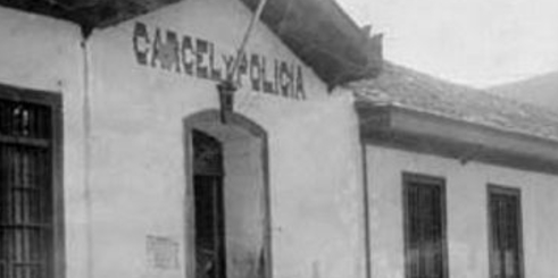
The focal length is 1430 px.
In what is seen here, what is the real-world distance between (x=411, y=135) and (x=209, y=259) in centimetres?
412

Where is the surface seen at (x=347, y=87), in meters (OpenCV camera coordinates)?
(0.80, -0.60, 16.87)

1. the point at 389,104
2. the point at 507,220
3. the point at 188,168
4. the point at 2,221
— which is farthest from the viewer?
the point at 507,220

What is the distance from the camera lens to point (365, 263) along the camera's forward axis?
16.8 metres

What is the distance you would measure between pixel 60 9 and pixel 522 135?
9.17 meters

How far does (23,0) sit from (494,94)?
16080 millimetres

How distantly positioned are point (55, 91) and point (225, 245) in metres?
3.64

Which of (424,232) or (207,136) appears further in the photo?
(424,232)

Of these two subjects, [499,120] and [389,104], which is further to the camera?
[499,120]

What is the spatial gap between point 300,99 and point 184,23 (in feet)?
7.29

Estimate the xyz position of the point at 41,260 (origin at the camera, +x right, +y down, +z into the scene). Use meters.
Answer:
(-1.98, 1.02, 12.16)

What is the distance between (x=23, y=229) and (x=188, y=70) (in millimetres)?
2763

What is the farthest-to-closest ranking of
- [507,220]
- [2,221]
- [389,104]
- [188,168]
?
[507,220] → [389,104] → [188,168] → [2,221]

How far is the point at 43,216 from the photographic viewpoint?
12181mm

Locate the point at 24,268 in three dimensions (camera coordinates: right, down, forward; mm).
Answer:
(-2094, 1069, 11978)

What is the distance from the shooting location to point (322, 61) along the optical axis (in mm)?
16233

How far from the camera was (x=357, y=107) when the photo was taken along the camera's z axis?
16.9m

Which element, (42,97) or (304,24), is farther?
(304,24)

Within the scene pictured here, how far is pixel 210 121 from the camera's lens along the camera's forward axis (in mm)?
14442

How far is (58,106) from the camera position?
1235 cm

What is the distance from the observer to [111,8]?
12.7 m

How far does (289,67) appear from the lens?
51.7ft

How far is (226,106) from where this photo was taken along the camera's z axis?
1441cm
